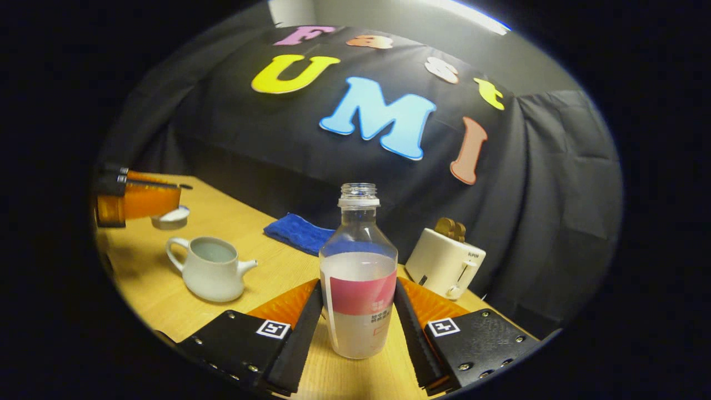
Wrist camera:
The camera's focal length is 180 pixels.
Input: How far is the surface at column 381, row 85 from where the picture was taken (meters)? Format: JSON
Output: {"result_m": 0.531}
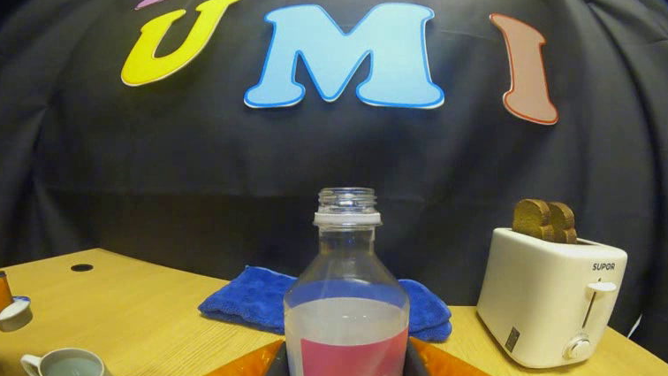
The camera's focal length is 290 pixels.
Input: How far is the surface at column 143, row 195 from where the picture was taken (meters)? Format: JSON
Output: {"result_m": 0.544}
